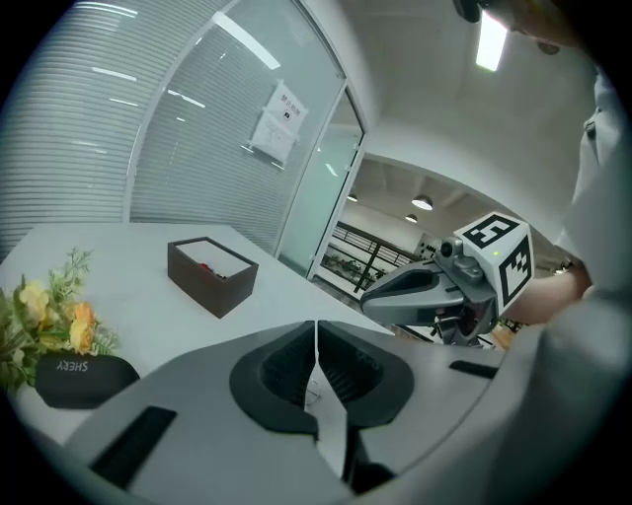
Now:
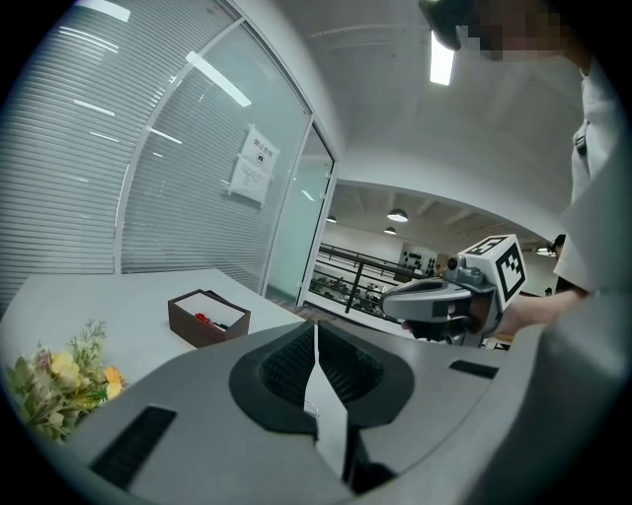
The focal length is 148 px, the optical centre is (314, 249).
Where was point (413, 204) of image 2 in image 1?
[440, 193]
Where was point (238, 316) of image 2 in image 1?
[244, 267]
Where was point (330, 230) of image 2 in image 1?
[349, 208]
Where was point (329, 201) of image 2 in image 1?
[353, 175]
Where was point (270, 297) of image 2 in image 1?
[281, 261]
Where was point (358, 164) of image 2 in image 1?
[389, 140]
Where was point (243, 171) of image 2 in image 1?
[267, 126]
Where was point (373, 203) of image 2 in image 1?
[398, 186]
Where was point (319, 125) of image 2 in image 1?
[352, 92]
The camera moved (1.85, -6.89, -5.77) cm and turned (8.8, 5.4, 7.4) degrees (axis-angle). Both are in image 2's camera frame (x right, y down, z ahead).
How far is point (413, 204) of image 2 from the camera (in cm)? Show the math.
Match in image 1: (440, 193)
Lens distortion: too large to triangulate
Depth by eye: about 377.5 cm
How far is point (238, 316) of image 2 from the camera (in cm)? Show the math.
Match in image 1: (244, 267)
Lens distortion: too large to triangulate
Depth by eye: about 38.5 cm
